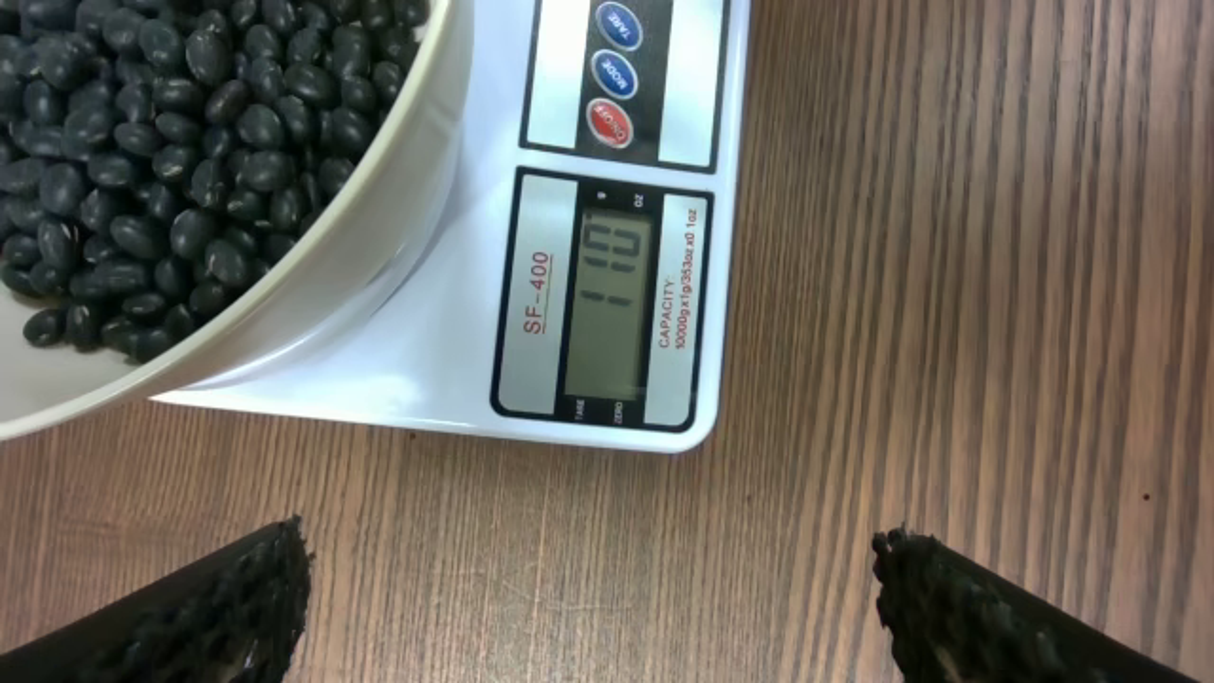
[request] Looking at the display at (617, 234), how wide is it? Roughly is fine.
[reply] Approximately 20 mm.
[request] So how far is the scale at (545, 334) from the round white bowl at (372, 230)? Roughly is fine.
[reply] Approximately 72 mm.
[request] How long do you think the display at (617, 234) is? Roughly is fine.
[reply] Approximately 50 mm.
